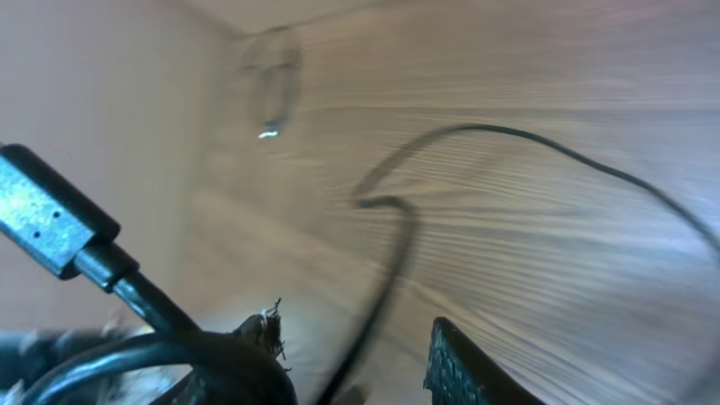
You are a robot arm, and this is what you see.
**Question:** Estimate the distance from the camera to the spot at pixel (65, 299). No need to be exact. Tell me briefly.
**Answer:** Approximately 0.75 meters.

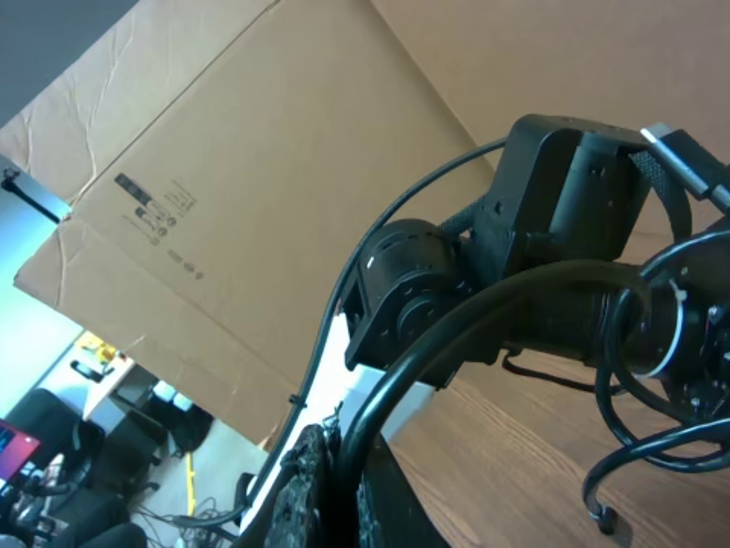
**Question:** Estimate the distance from the camera to the spot at pixel (201, 35). No need to be exact. Tell me briefly.
**Answer:** Approximately 0.82 meters.

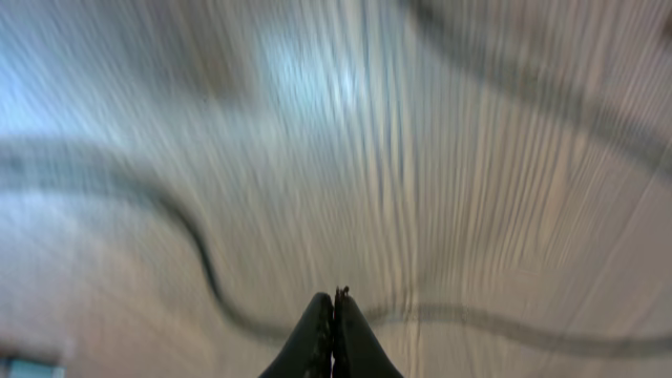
**Question:** Estimate the distance from the camera to the spot at pixel (148, 97). No need to be exact. Tell me briefly.
**Answer:** Approximately 0.13 meters.

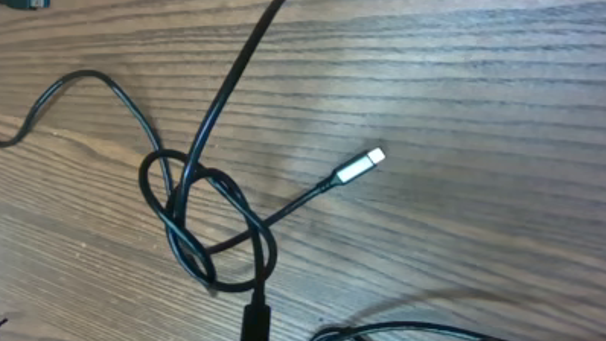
**Question:** Estimate the distance from the camera to the spot at pixel (82, 15). No need to be exact. Tell me briefly.
**Answer:** Approximately 0.33 meters.

